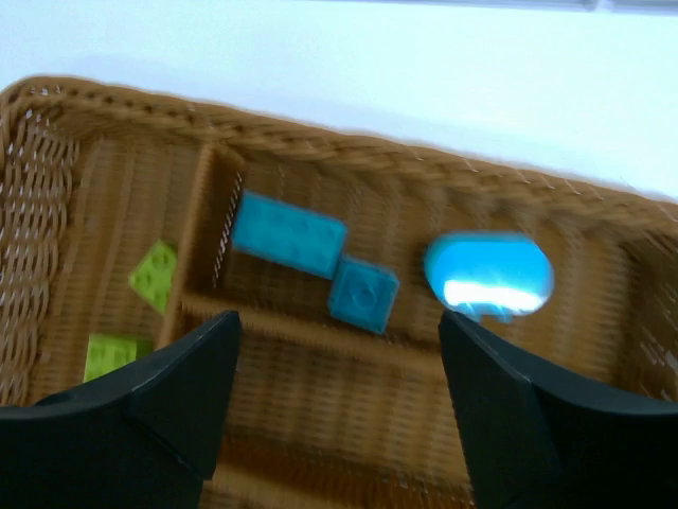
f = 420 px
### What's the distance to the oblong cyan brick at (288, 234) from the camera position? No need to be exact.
That's 244 millimeters.

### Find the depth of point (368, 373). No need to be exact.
Roughly 262 millimeters from the viewpoint.

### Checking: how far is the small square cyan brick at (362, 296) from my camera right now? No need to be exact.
238 millimeters or so.

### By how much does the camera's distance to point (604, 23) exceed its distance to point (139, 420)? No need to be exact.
Roughly 175 millimeters farther from the camera.

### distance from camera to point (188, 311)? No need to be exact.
It's about 222 millimeters away.

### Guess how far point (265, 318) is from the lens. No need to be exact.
215 millimeters, roughly.

